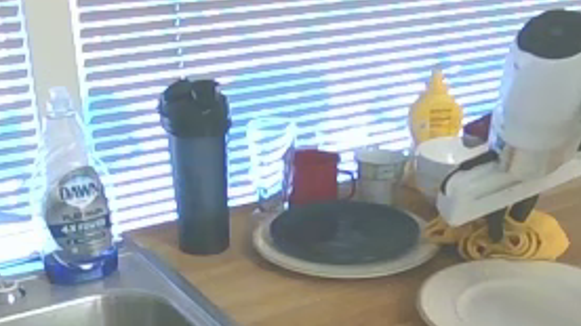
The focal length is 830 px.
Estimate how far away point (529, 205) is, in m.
1.026
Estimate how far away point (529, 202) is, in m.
1.022
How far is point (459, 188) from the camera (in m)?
0.931
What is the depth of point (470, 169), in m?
0.921
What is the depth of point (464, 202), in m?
0.948
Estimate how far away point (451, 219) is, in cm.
96.9
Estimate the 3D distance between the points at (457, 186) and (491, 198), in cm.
5.7
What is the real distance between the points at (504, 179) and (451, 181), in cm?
6.3
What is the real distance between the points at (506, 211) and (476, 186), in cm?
10.7
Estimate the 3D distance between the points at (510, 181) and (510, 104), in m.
0.132
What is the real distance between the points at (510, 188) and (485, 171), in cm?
5.0
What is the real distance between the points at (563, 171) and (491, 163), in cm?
10.7
